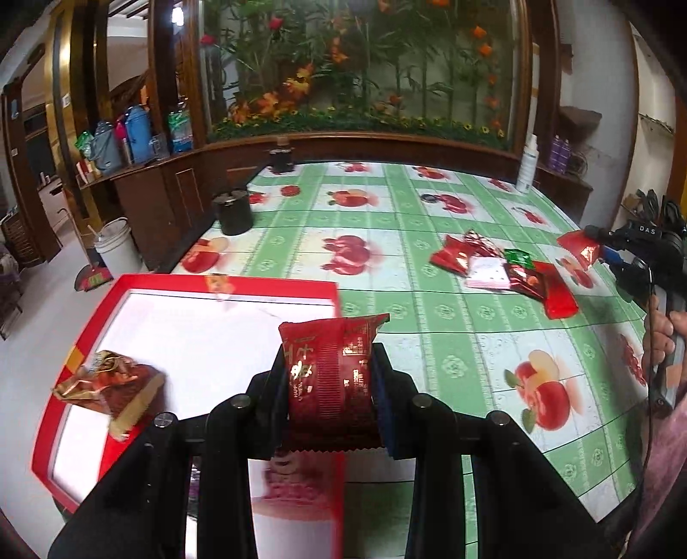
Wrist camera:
> distance from camera to point (171, 367)?
Roughly 7.7 inches from the viewpoint.
> distance from camera to point (226, 171)?
Roughly 50.3 inches from the viewpoint.
> distance from camera to point (442, 120)?
Roughly 44.4 inches from the viewpoint.
> distance from camera to point (420, 370)?
Roughly 8.2 inches from the viewpoint.
